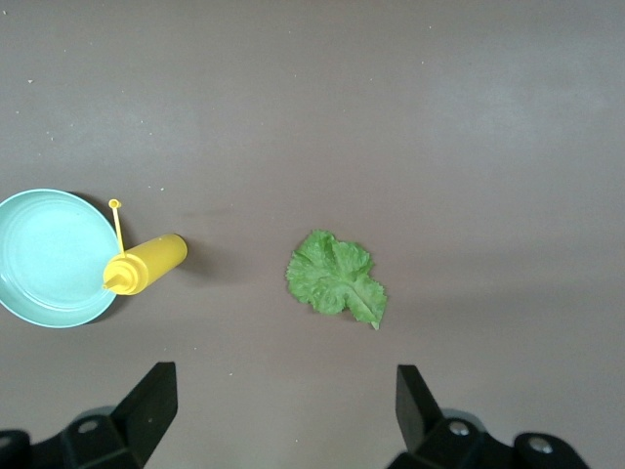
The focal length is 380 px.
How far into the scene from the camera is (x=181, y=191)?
53.2cm

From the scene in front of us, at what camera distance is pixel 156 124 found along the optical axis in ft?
1.699

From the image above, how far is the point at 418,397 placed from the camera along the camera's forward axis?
0.400 feet

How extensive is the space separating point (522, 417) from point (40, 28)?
2.942ft

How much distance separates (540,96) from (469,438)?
0.553 m

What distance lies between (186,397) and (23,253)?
0.317 m

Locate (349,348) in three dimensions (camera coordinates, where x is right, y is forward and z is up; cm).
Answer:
(5.2, 57.2, -17.0)

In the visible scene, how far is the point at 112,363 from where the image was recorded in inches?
22.57

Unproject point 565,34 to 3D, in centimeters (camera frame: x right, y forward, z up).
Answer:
(33.7, 50.3, 27.1)

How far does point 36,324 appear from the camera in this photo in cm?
53.5

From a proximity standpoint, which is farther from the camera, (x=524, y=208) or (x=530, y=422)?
(x=530, y=422)

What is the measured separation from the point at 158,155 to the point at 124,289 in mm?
211

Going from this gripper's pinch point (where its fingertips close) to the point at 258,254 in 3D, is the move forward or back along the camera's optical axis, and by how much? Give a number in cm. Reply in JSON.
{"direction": "forward", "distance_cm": 38.4}

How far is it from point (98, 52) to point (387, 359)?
59.6 cm

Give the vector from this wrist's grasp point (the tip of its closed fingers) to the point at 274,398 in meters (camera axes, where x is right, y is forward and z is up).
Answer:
(-0.051, 0.421, -0.192)

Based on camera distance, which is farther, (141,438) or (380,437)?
(380,437)

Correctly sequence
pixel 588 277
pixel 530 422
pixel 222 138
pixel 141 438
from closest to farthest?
pixel 141 438, pixel 222 138, pixel 588 277, pixel 530 422

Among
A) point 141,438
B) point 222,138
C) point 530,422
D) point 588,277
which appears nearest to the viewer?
point 141,438

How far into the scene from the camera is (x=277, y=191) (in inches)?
21.01

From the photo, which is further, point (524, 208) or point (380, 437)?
point (380, 437)

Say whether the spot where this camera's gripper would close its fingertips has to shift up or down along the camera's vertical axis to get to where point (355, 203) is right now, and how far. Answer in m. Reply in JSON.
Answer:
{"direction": "up", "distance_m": 0.106}

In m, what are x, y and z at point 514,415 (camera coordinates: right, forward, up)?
(0.315, 0.591, -0.283)

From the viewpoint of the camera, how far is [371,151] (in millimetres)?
526

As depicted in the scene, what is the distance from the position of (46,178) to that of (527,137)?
679mm

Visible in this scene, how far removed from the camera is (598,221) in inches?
21.36

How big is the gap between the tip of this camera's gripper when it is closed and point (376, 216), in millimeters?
399

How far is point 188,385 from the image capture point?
580 mm
